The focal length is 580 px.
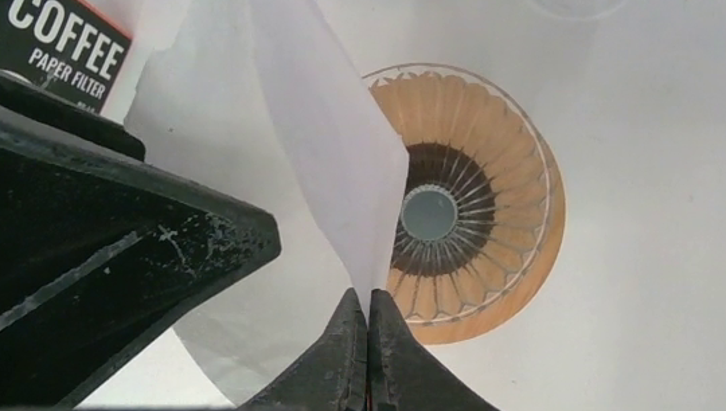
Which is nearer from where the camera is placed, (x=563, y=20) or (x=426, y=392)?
(x=426, y=392)

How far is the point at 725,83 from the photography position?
377 mm

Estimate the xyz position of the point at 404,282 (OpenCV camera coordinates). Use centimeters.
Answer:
(1.8, 3.5, 25.7)

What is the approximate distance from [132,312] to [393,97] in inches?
6.77

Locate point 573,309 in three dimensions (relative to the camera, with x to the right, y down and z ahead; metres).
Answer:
(0.138, 0.068, 0.374)

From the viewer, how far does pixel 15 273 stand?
0.106m

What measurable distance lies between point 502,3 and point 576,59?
0.216ft

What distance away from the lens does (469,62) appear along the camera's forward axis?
411mm

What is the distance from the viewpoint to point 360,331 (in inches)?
4.35

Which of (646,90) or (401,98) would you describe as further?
(646,90)

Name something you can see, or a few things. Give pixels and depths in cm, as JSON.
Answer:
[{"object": "dripper", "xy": [464, 212], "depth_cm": 25.9}, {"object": "white paper coffee filter", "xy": [304, 145], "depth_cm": 13.7}]

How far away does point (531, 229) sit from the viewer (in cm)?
24.9

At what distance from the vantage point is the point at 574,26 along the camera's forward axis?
1.315 ft

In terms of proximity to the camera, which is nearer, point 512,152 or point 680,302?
point 512,152

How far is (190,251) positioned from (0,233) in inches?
1.47

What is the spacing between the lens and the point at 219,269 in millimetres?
136

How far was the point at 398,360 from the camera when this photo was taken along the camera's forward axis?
94mm
